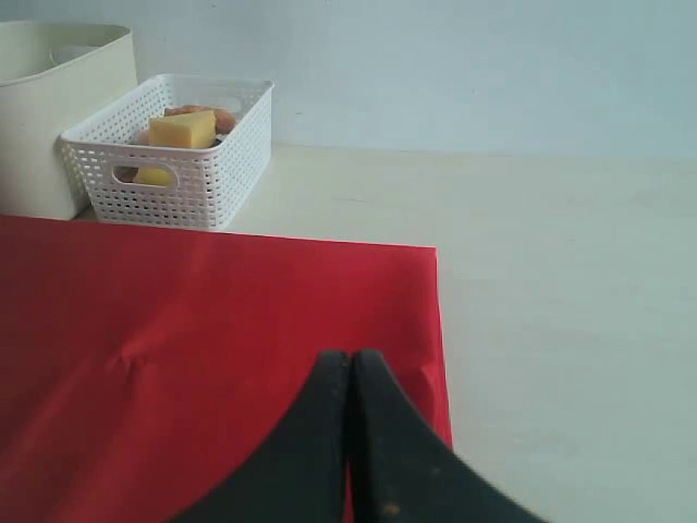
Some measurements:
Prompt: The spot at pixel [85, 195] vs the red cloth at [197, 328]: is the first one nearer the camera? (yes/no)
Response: No

